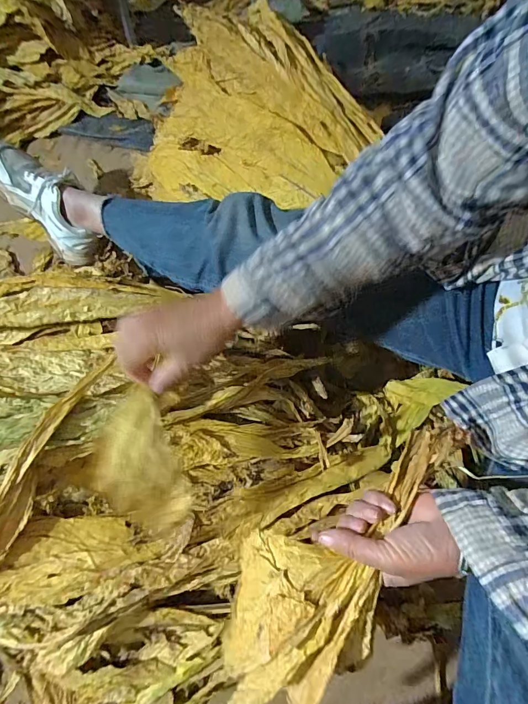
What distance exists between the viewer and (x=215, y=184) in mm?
709

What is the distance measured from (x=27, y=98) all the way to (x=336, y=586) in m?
1.249

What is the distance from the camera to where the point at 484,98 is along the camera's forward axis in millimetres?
221

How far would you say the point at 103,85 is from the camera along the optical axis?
3.214ft

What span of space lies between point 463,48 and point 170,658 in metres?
0.727

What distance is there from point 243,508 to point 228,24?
75.3 cm

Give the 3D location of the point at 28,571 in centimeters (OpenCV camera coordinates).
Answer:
(-28.9, 27.0, 45.2)

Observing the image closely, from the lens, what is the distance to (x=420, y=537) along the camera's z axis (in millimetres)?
307

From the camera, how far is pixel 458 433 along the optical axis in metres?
0.369

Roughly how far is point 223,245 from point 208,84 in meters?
0.317

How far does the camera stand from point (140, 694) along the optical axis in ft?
1.658

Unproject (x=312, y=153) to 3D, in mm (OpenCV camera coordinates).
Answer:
(80, -327, 608)

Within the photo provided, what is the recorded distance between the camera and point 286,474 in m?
0.509

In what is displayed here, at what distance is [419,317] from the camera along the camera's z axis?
17.45 inches

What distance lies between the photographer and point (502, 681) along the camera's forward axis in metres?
0.269

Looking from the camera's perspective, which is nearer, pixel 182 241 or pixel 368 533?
pixel 368 533

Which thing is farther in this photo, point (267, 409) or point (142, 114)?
point (142, 114)

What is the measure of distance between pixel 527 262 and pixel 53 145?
1.099m

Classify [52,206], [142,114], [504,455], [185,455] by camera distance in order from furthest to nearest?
1. [142,114]
2. [52,206]
3. [185,455]
4. [504,455]

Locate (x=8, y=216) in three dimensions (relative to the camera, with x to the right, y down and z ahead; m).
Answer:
(-0.598, -0.318, 0.861)

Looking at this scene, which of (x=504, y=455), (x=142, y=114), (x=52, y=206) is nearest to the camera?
(x=504, y=455)

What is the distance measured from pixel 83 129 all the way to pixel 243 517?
105.1 centimetres

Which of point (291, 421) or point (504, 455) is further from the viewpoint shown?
point (291, 421)
